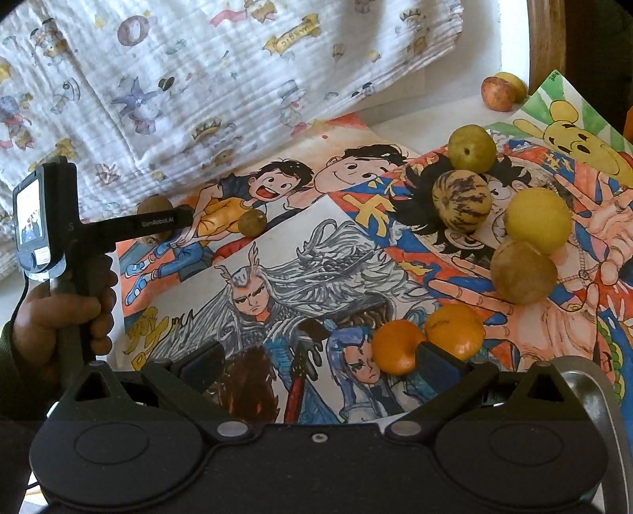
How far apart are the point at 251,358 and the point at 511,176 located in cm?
32.0

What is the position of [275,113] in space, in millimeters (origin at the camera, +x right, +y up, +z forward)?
(-51, 186, 307)

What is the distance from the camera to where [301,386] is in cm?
17.9

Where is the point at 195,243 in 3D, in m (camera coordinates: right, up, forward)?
(-0.135, 0.032, 0.301)

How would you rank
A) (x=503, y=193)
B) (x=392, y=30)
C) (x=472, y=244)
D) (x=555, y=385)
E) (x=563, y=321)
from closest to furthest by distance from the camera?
(x=555, y=385) → (x=563, y=321) → (x=472, y=244) → (x=503, y=193) → (x=392, y=30)

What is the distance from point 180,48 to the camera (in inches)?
8.26

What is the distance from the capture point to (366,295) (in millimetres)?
214

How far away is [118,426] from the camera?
0.155ft

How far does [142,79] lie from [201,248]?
199mm

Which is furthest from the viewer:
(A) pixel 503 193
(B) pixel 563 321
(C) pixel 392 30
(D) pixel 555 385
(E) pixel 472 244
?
(C) pixel 392 30

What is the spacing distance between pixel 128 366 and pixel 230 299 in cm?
11.0

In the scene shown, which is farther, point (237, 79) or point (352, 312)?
point (237, 79)

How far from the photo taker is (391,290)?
8.39 inches

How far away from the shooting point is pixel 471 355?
0.508ft

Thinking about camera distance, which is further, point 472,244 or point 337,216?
point 337,216

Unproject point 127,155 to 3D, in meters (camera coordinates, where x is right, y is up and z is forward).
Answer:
(-0.215, 0.131, 0.262)

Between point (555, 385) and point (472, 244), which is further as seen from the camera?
point (472, 244)

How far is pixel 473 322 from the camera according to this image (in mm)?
157

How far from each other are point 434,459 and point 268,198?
1.046 feet

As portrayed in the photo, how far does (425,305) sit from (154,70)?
33.5 cm

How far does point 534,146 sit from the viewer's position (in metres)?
0.269

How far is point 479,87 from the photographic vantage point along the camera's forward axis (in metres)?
0.408

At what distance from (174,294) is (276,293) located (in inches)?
4.10
